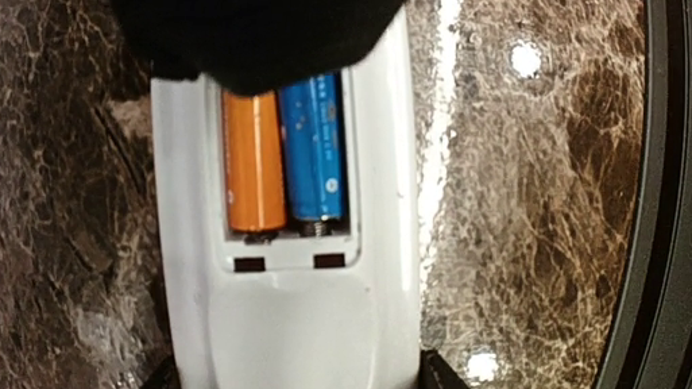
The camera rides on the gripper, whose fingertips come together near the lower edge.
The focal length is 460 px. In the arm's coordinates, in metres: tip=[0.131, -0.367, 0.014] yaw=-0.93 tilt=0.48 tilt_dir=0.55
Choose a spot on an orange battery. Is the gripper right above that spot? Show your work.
Orange battery: at (254, 143)
Spot straight below the gripper: (303, 376)
Gap right in the image ~ -0.008 m
Gap up in the image ~ 0.051 m
Image right, in the arm's axes = (cos(yaw), sin(yaw)) = (cos(-0.93), sin(-0.93)) = (0.598, -0.802)
Image up, in the arm's axes = (-sin(yaw), cos(yaw)) = (0.802, 0.598)
Move = gap right * image right + gap up * image up = -0.008 * (0.598, -0.802) + 0.051 * (0.802, 0.598) = (0.036, 0.037) m
Goal = tip + move = (0.131, -0.367) + (0.036, 0.037) = (0.167, -0.330) m
Distance to move = sqrt(0.036**2 + 0.037**2) = 0.052 m
Lined up (within 0.02 m)? 0.052 >= 0.02, so no
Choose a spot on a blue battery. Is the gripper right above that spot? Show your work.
Blue battery: at (310, 101)
Spot straight below the gripper: (303, 376)
Gap right in the image ~ 0.001 m
Gap up in the image ~ 0.058 m
Image right, in the arm's axes = (cos(yaw), sin(yaw)) = (cos(-0.93), sin(-0.93)) = (0.598, -0.802)
Image up, in the arm's axes = (-sin(yaw), cos(yaw)) = (0.802, 0.598)
Move = gap right * image right + gap up * image up = 0.001 * (0.598, -0.802) + 0.058 * (0.802, 0.598) = (0.047, 0.034) m
Goal = tip + move = (0.131, -0.367) + (0.047, 0.034) = (0.178, -0.333) m
Distance to move = sqrt(0.047**2 + 0.034**2) = 0.058 m
Lined up (within 0.02 m)? 0.058 >= 0.02, so no
